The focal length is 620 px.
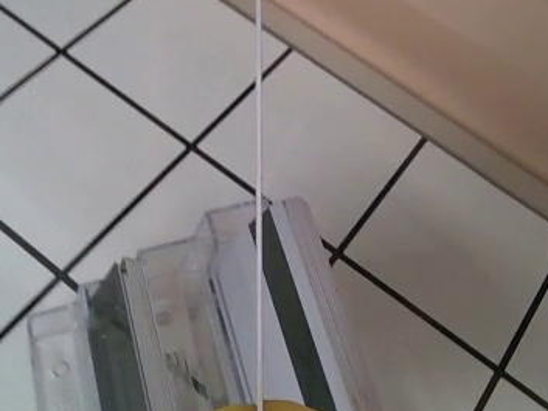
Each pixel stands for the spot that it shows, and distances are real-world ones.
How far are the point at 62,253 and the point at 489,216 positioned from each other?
0.234 m

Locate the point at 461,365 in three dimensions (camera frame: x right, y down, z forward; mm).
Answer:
(94, 80, 309)

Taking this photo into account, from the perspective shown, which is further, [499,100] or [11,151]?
[499,100]

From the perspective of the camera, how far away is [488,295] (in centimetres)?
32.9

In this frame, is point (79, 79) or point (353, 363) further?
point (79, 79)

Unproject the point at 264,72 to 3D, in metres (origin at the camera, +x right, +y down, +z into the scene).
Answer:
(-0.006, -0.081, 0.374)

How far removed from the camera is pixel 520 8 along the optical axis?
32.3 cm

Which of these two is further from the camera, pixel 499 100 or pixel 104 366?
pixel 499 100

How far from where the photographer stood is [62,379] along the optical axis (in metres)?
0.270

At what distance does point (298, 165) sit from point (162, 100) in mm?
87

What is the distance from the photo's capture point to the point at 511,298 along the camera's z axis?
0.331 meters

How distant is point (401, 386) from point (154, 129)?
18.9 centimetres

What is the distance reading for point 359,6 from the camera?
37.6 centimetres

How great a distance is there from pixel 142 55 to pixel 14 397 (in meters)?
0.205

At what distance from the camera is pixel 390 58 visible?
38.5 centimetres

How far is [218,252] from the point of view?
0.220m

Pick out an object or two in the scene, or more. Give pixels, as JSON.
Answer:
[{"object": "thin white card", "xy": [260, 193]}]

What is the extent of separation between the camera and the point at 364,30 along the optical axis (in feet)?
1.263
